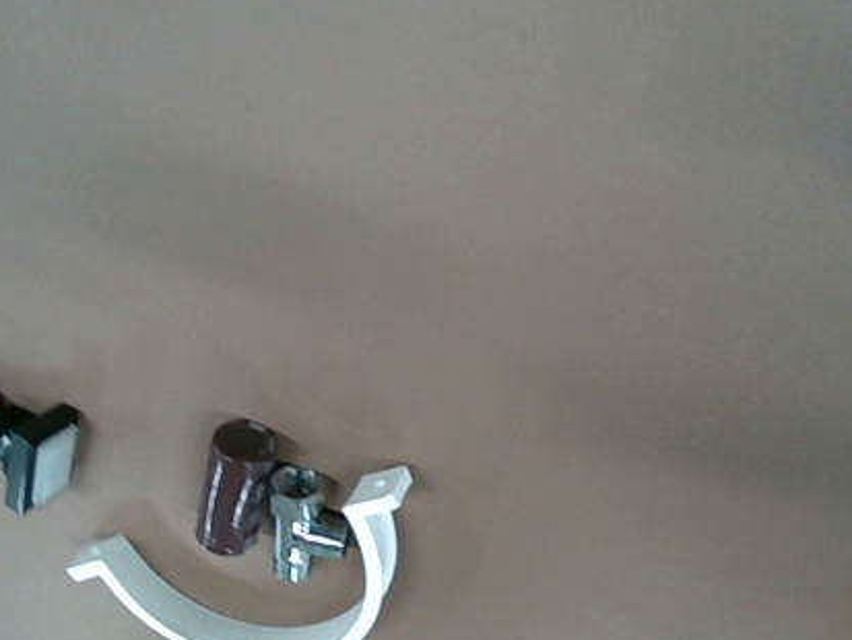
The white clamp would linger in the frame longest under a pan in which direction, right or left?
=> Left.
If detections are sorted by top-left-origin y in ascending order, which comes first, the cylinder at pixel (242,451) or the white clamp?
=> The cylinder.
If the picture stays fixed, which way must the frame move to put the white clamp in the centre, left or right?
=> Left.
